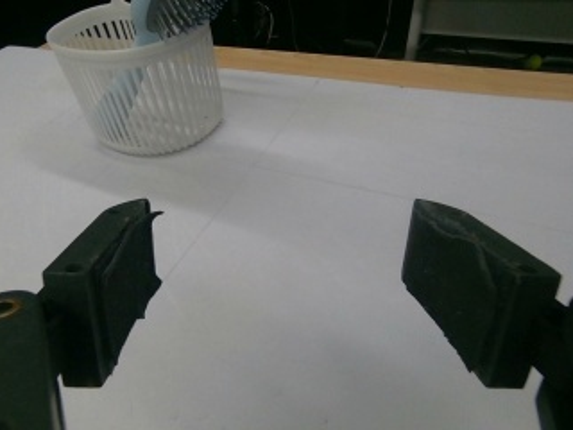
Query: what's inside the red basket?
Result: the basket is white; there's a blue brush in it
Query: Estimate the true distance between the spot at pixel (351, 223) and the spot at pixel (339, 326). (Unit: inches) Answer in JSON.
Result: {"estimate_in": 2.9}
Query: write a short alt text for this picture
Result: open gripper above a white table with a basket at the back
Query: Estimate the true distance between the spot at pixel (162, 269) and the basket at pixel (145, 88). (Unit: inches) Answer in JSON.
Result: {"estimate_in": 5.3}
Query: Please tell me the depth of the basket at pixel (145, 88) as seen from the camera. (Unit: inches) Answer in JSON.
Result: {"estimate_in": 10.8}
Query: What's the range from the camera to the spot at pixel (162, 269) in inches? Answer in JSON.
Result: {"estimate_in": 9.3}
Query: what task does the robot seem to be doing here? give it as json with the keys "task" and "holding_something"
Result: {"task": "unclear, maybe handling the basket or the brush in it", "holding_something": false}
